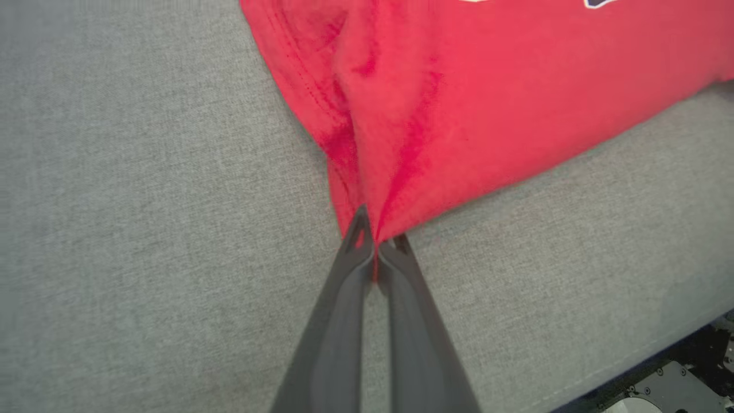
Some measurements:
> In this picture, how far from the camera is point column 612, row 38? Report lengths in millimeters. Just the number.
159
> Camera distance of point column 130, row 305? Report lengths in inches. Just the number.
4.3
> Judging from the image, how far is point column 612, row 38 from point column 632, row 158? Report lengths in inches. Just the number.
3.0
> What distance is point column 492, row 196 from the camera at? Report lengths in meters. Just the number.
0.133
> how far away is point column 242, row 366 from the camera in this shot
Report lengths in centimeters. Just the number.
10.9
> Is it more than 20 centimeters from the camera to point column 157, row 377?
No
